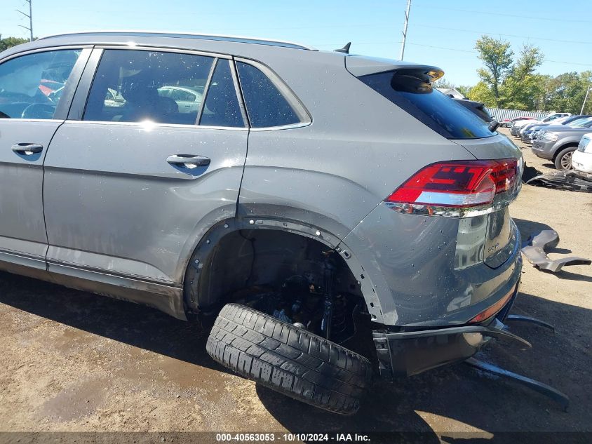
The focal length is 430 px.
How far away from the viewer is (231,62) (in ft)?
7.73

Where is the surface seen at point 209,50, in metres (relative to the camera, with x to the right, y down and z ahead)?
(-0.49, -0.97, 2.42)

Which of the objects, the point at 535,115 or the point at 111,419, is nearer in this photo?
the point at 111,419

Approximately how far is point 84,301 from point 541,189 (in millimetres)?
9199

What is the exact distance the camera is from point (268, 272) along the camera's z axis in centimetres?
267

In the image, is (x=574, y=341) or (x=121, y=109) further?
(x=574, y=341)

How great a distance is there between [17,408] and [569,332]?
3.75m

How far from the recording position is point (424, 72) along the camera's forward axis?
2336 mm

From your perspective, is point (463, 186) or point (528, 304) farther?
point (528, 304)

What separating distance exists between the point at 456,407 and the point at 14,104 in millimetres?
3501

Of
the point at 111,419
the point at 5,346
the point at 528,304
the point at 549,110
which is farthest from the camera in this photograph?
the point at 549,110

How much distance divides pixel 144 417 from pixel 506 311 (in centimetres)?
206

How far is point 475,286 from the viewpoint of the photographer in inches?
79.3

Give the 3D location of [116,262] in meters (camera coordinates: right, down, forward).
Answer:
(-1.06, 0.24, 2.52)

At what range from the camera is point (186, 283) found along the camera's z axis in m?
2.37

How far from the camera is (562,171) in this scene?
10058 millimetres

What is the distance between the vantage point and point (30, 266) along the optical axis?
2.81m

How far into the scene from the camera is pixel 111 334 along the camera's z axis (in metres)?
2.98

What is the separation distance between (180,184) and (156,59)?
33.3 inches

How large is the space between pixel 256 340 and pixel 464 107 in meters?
1.88

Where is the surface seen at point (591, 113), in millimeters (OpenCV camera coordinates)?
(52907, -19454, 76715)

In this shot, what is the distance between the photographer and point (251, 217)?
2.15 meters

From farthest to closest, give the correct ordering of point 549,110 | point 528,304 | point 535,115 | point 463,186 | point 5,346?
1. point 549,110
2. point 535,115
3. point 528,304
4. point 5,346
5. point 463,186
